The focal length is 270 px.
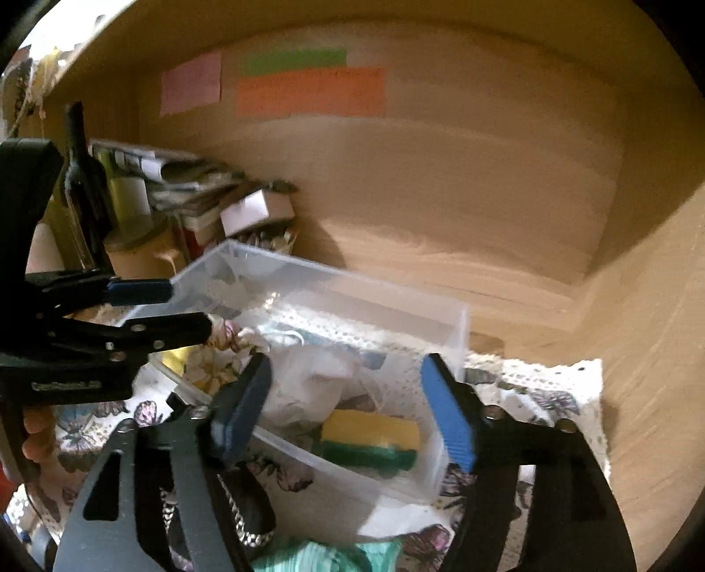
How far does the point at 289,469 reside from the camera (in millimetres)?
165

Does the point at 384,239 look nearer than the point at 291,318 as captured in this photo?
No

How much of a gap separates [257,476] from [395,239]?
309 millimetres

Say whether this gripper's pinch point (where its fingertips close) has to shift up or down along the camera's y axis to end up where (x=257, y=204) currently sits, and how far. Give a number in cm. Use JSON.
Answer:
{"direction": "up", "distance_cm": 13.9}

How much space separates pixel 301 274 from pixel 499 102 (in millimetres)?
290

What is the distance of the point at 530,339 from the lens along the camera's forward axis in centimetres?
27.8

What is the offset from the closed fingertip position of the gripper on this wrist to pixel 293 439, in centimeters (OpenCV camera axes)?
(-4.2, 7.9, 5.7)

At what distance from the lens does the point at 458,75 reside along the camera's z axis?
0.677ft

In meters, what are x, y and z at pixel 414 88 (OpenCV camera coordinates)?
(0.075, -0.225, 0.232)

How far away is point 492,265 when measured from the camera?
1.061 ft

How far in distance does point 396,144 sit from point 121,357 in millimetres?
318

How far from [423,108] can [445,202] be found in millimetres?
116

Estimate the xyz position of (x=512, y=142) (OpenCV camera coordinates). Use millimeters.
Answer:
(187, -167, 230)

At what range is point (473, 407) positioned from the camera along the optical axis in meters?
0.078

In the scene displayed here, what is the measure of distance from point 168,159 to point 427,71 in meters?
0.311

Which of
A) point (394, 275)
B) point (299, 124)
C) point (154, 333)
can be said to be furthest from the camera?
point (394, 275)

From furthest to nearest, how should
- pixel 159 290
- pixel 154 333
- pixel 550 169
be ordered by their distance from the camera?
pixel 550 169 > pixel 159 290 > pixel 154 333

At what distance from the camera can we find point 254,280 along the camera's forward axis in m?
0.300

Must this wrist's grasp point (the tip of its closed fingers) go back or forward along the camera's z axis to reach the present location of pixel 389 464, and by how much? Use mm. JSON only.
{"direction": "forward", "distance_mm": 20}

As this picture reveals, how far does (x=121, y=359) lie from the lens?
8.0 cm

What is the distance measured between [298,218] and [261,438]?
12.21 inches

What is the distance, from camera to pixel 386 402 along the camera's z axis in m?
0.217

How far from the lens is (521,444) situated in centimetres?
6.1

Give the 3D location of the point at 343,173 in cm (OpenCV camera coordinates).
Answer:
(-0.4, -14.8, 31.9)

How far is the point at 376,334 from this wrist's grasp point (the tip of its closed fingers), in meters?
0.154

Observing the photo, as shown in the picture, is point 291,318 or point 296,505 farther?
point 291,318

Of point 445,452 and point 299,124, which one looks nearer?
point 445,452
